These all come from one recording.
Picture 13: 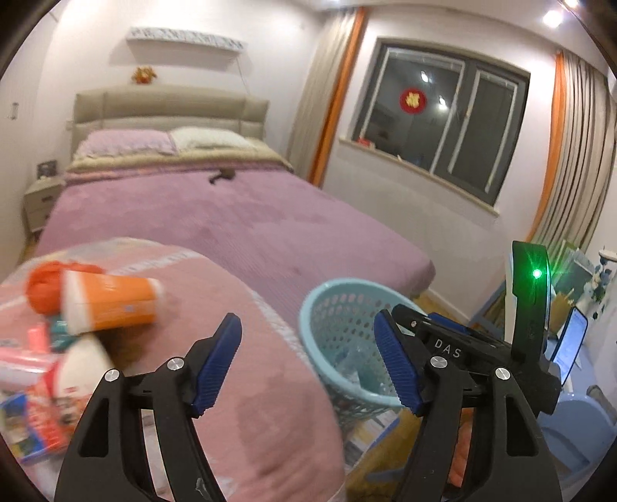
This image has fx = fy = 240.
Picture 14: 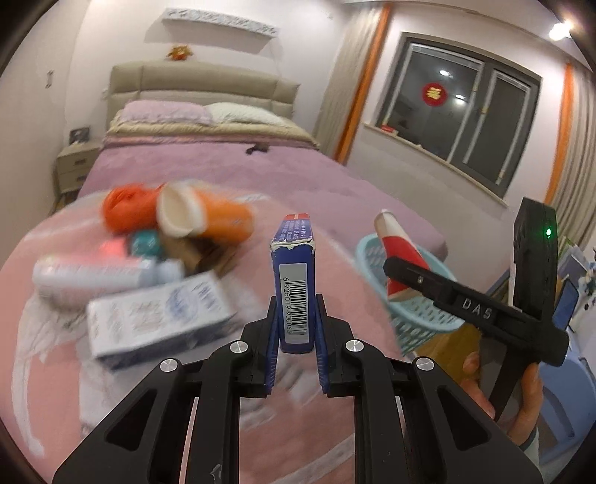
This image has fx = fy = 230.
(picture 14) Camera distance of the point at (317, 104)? 2.401 meters
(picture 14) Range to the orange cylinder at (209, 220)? 0.199 meters
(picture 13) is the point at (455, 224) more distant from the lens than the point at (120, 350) yes
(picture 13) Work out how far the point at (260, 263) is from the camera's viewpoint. 0.712 meters
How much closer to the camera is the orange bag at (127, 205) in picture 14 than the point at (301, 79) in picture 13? 1.968 meters
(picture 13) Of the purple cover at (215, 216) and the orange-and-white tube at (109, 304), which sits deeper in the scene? the purple cover
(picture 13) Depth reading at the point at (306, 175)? 2.352 meters
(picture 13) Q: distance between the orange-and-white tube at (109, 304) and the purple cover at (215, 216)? 0.800 meters
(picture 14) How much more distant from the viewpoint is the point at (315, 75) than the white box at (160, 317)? 1.978 meters
